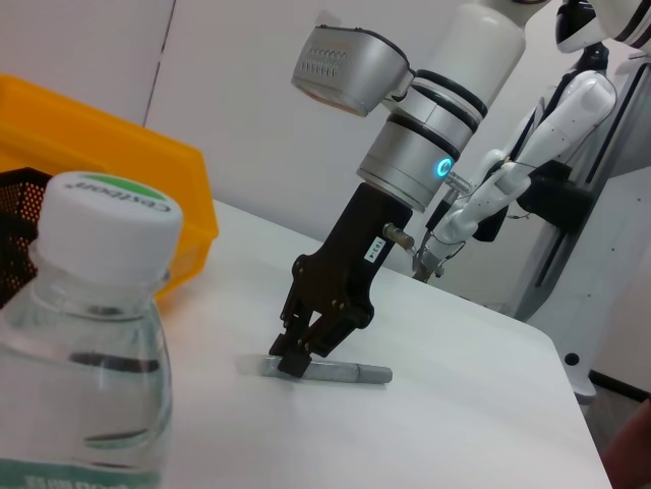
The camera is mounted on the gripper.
Prompt: How much further away from here is the spot at pixel (523, 186) than the spot at pixel (163, 156), in meters?
Response: 1.36 meters, approximately.

Prompt: Please report the distance between the lens and the art knife at (341, 372). In meters, please.
Response: About 0.47 meters.

Prompt: Guess how far the spot at pixel (547, 311) is from the lens. In meters, please.
Response: 2.06 meters or so.

Prompt: what is distance between the art knife at (341, 372) and the spot at pixel (509, 112)
In meters, please.
Response: They're about 2.29 meters apart.

